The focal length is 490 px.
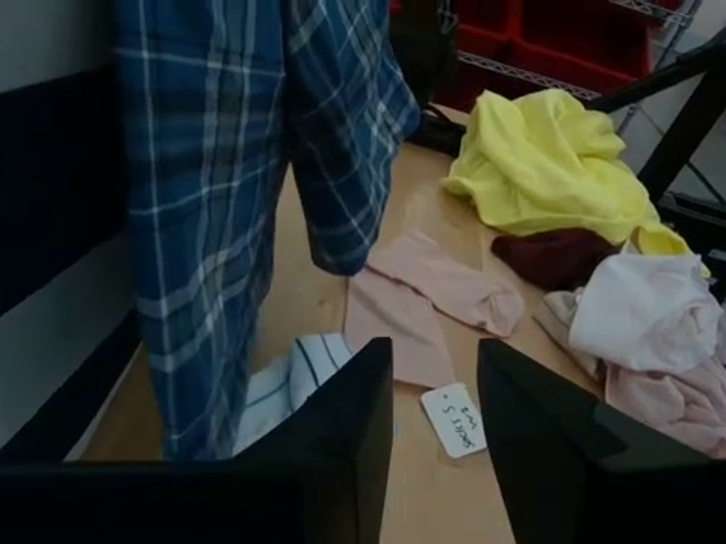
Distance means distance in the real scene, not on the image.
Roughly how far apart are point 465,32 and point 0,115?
6.449ft

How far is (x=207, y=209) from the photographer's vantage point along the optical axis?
138mm

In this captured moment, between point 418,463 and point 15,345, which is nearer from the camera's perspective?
point 15,345

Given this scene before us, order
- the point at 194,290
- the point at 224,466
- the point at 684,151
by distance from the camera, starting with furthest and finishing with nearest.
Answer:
the point at 684,151
the point at 194,290
the point at 224,466

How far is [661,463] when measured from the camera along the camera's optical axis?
5.4 cm

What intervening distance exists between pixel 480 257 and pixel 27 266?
1.379 feet

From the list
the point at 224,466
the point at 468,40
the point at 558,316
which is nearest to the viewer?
the point at 224,466

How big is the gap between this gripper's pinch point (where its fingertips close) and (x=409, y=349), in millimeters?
275

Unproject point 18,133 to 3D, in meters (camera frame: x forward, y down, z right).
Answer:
(0.115, -0.031, -0.078)

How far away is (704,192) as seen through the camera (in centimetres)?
298.1

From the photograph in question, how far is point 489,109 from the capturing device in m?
0.589

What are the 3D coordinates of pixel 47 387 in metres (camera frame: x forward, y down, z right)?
(0.187, 0.043, -0.116)

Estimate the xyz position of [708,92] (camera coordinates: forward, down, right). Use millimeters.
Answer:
(574, -221, 426)

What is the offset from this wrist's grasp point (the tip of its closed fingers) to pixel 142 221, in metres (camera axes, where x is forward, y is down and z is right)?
(0.012, -0.032, -0.069)

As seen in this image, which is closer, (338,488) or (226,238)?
(338,488)

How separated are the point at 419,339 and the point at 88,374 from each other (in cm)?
23.9

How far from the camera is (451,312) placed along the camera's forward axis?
0.425 m

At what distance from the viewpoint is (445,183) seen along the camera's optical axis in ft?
1.924

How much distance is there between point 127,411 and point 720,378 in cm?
40.8

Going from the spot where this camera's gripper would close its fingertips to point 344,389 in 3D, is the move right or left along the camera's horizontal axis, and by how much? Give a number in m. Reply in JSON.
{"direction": "left", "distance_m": 0.020}

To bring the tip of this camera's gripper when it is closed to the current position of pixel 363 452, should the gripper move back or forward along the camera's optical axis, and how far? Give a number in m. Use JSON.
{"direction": "back", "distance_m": 0.046}

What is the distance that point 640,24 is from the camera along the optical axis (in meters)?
1.755

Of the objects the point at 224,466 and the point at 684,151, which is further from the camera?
the point at 684,151

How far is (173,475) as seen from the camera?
1.42 inches

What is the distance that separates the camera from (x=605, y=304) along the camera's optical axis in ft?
1.299

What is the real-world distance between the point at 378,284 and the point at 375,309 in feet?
0.103
